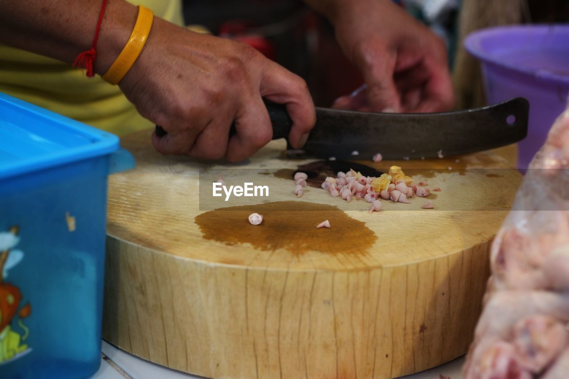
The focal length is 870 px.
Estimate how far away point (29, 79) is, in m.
0.899
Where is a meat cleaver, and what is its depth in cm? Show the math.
Position in the image: (406, 131)
Endpoints: (158, 134), (526, 129)
Size in pixels = √((526 − 158)² + (134 − 129)²) = 368 px
True size ≈ 36.4 cm
Depth = focal length × true size / size in pixels = 870 × 36.4 / 368 = 86.1 cm
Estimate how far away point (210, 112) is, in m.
0.770
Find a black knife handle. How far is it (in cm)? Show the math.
Position in the image: (274, 116)
Endpoints: (155, 131), (290, 119)
Size in pixels = √((290 − 155)² + (131 − 119)²) = 136 px
True size ≈ 13.1 cm
Depth = focal length × true size / size in pixels = 870 × 13.1 / 136 = 83.8 cm
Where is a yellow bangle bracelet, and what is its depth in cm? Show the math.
Position in the image: (131, 47)
Endpoints: (111, 83), (150, 10)
Size in pixels = √((150 − 111)² + (83 − 10)²) = 83 px
True size ≈ 7.0 cm
Depth = focal length × true size / size in pixels = 870 × 7.0 / 83 = 73.4 cm
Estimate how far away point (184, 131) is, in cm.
78.5
